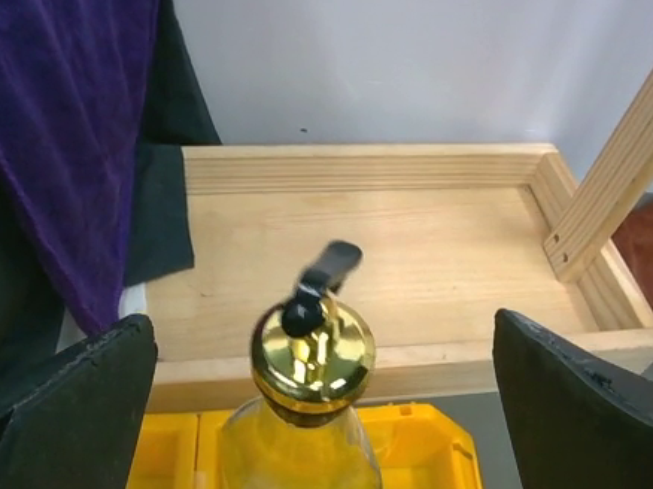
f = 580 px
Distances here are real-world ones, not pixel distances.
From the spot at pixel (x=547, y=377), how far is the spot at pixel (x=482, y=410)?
0.353 meters
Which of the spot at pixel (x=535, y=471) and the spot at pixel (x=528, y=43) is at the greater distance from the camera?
the spot at pixel (x=528, y=43)
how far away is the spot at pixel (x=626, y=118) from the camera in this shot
0.430 meters
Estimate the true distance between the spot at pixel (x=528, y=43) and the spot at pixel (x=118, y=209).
0.373 meters
